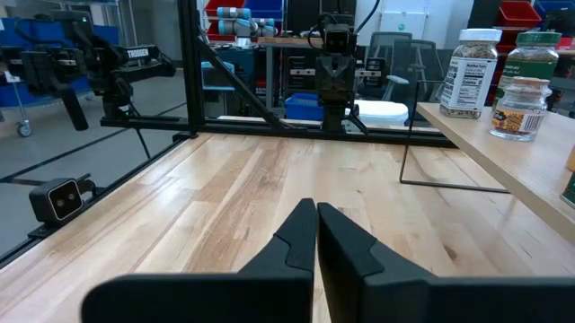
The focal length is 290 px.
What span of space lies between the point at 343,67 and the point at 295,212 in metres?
0.483

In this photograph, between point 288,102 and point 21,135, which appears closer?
point 288,102

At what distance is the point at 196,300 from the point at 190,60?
768mm

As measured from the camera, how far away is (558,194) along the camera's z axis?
19.3cm

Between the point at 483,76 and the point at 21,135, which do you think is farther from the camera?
the point at 21,135

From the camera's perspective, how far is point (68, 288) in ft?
0.958

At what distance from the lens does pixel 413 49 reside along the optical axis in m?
3.426

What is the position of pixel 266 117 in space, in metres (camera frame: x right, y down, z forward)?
(-0.058, -0.119, 0.754)

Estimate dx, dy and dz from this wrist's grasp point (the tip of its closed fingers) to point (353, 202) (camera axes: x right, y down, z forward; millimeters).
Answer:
(93, 43, 357)

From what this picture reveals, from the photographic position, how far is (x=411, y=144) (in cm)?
73.5

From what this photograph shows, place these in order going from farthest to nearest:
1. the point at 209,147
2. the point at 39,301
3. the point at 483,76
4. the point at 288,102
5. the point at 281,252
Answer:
the point at 288,102 → the point at 209,147 → the point at 483,76 → the point at 39,301 → the point at 281,252

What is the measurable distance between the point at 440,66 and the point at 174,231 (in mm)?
3818

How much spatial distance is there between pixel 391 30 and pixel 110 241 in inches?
190.04

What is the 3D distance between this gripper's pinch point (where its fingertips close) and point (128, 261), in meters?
0.307

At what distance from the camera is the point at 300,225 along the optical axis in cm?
8.2

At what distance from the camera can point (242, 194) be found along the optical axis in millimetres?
480

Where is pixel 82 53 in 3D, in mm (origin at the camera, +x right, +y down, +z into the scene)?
(-448, -240, 625)

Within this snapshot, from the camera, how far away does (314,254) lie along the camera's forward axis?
0.218ft

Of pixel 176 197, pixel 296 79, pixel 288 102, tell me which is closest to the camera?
pixel 176 197

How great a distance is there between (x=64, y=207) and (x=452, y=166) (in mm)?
688

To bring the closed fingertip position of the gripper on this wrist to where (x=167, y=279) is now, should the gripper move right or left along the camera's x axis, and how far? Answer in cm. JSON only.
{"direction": "left", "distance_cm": 2.5}

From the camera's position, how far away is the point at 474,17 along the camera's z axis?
3804 millimetres

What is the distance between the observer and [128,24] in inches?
170.02

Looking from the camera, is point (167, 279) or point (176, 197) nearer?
point (167, 279)

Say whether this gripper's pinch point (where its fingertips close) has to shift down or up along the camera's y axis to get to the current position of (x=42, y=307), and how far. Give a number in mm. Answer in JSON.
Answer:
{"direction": "down", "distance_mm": 117}

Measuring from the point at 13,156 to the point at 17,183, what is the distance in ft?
2.276

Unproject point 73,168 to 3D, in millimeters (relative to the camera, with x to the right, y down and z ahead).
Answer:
(-1751, 35, 2342)
